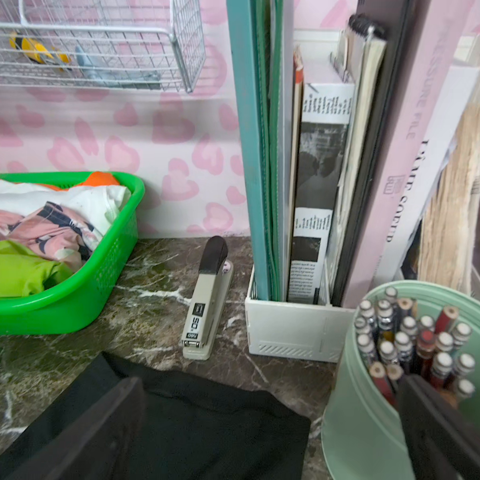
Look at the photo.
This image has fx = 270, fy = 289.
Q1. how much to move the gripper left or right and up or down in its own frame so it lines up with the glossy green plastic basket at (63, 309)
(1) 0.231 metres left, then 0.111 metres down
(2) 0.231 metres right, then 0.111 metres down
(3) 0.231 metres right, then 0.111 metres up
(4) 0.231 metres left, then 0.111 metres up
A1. 1

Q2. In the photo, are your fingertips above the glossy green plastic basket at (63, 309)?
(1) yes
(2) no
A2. 2

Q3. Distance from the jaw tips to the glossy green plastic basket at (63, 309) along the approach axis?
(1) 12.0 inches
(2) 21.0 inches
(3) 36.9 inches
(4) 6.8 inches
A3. 4

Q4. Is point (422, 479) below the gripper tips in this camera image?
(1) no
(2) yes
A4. 2

